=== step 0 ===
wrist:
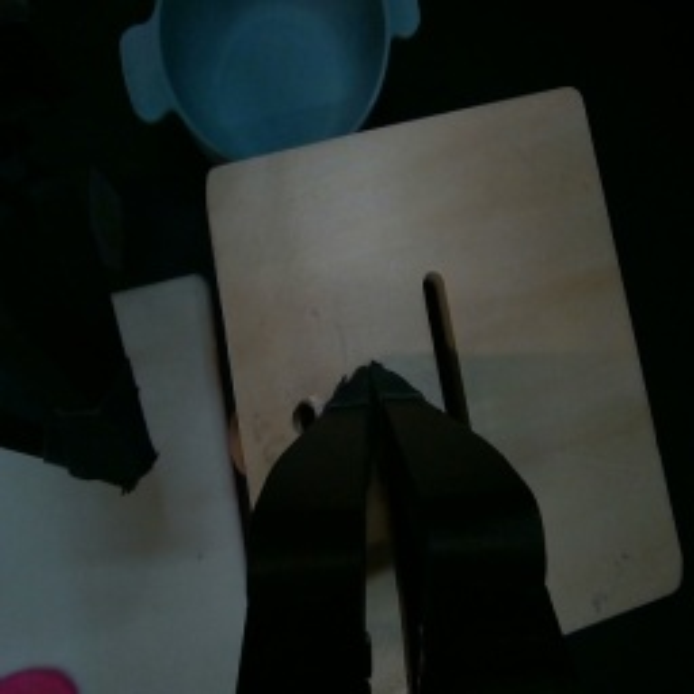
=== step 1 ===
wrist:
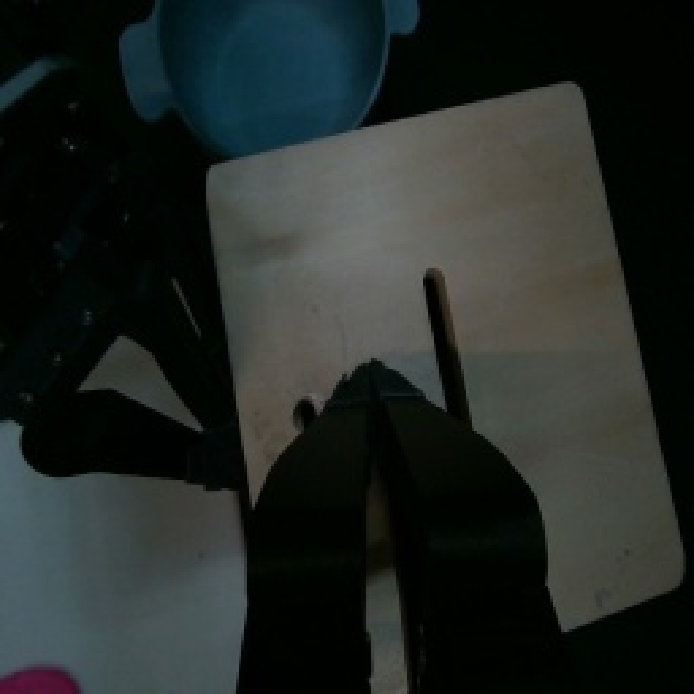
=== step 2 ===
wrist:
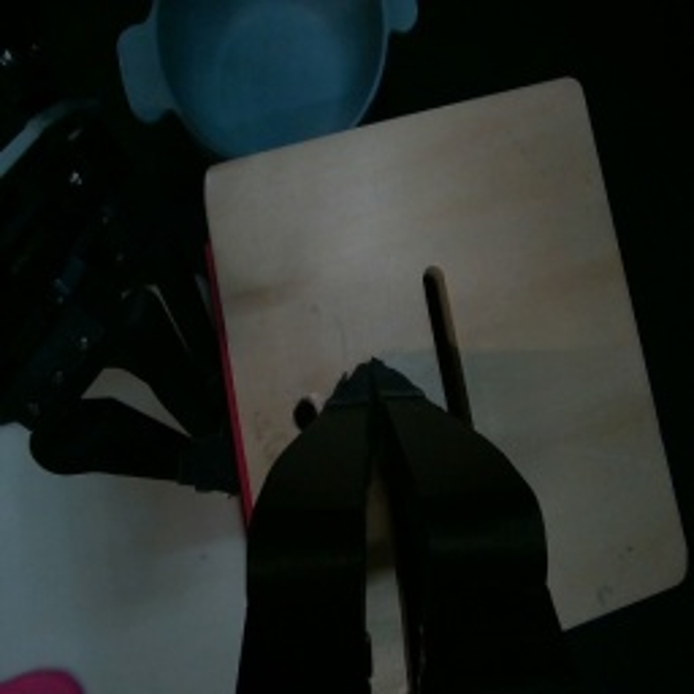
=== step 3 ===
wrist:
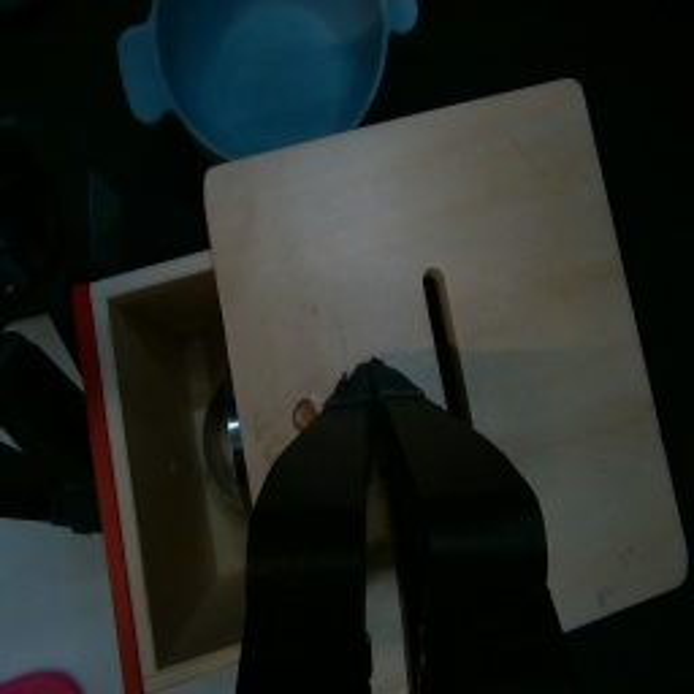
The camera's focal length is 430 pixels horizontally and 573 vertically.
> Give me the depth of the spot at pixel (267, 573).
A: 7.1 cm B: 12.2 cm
A
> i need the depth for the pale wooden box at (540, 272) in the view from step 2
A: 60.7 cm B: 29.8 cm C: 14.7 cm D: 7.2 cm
C
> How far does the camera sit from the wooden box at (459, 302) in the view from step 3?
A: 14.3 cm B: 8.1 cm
A
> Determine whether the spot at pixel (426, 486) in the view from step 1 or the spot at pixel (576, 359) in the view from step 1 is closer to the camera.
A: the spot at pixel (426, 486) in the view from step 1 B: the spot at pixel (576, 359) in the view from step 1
A
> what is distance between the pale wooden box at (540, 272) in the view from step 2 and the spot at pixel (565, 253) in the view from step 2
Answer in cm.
1.1 cm
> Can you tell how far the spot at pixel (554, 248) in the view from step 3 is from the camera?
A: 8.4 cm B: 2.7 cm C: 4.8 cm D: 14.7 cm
D
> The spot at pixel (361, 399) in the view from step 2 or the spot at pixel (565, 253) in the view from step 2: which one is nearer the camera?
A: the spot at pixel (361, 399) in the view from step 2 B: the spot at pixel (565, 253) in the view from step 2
A
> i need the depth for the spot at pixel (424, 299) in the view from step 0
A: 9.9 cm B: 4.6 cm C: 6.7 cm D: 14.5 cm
D
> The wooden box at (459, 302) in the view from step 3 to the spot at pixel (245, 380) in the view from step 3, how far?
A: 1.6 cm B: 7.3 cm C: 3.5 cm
B
